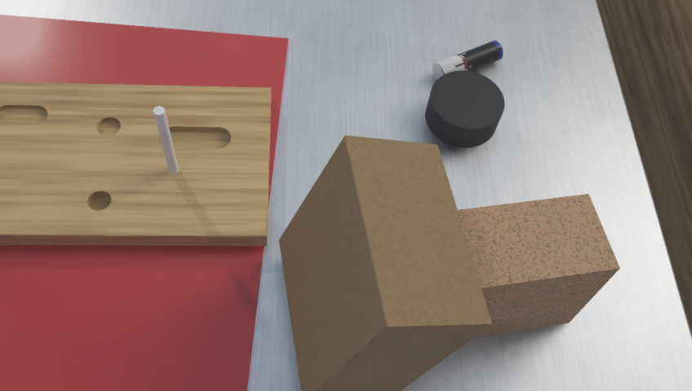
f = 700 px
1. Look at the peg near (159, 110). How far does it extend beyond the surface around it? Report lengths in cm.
about 5.6 cm
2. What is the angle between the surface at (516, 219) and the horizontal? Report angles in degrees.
about 0°
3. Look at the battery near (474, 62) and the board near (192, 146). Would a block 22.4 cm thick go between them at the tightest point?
no
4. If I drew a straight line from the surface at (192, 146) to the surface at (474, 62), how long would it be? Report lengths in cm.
about 19.7 cm
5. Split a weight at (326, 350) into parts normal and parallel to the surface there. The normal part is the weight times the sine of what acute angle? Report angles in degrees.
about 18°
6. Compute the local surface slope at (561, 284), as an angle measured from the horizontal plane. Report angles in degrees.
about 90°
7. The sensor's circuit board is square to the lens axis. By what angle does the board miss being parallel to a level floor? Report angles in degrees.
about 32°
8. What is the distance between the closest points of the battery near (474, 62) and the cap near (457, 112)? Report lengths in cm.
about 0.5 cm
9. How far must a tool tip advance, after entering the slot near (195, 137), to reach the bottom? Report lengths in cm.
about 0.6 cm
